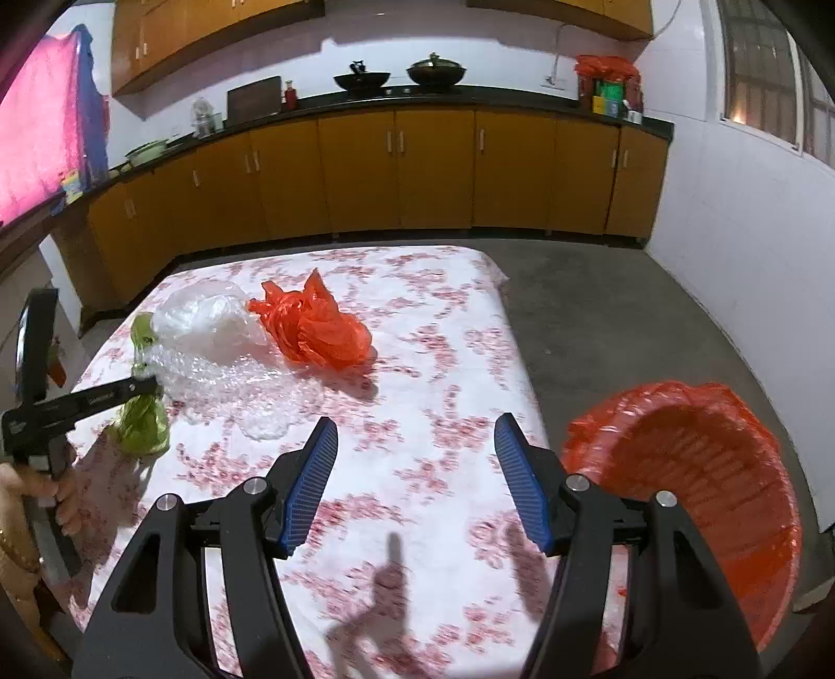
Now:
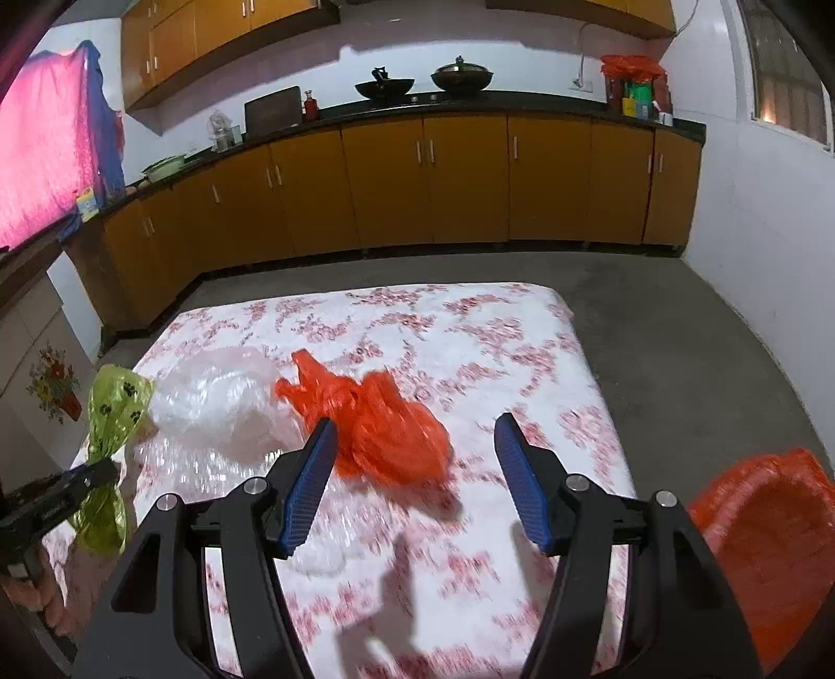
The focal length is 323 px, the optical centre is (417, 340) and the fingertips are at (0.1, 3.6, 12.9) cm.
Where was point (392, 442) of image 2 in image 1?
[324, 324]
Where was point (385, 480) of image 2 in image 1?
[319, 358]
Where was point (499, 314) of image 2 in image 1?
[428, 266]
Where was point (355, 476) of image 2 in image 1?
[300, 363]
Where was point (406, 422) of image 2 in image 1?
[338, 321]
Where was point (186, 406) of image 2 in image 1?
[179, 320]
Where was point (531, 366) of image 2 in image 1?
[446, 300]
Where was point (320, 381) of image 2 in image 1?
[279, 296]
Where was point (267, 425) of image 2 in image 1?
[240, 329]
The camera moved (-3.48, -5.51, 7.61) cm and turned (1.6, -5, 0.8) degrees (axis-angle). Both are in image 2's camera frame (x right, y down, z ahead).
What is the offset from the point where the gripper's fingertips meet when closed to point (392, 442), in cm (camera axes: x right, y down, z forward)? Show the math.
Match in image 1: (324, 324)
Lens distortion: small
Corrected for the turn = (324, 324) rotated by (-1.6, 5, -0.8) degrees = (354, 334)
Shift in y = 334 - 442 = -108 px
Pixels from centre = 334 - 340 = -6 px
Depth = (focal length · move down - pixels from centre · move ahead) / shift = (323 · (-5.51) - (-6) · 7.61) / (-108) = (-1779.73 - (-45.66)) / (-108) = -1734.07 / (-108) = 16.1 cm
Right of the camera ≈ -1.3 cm
Down from the camera ≈ 5.3 cm
Offset = (right, down, depth) - fingertips = (-1.3, 5.3, 16.1) - (0.1, 3.6, 12.9) = (-1.4, 1.7, 3.2) cm
Is that point where the fingertips would close? no
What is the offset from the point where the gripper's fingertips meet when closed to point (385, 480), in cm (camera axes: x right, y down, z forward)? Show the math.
Match in image 1: (319, 358)
Lens distortion: too large to triangulate
Depth ≈ 16.2 cm
Right of the camera ≈ -1.7 cm
Down from the camera ≈ 7.6 cm
Offset = (right, down, depth) - fingertips = (-1.7, 7.6, 16.2) - (0.1, 3.6, 12.9) = (-1.8, 4.0, 3.3) cm
Is that point where the fingertips would close? no
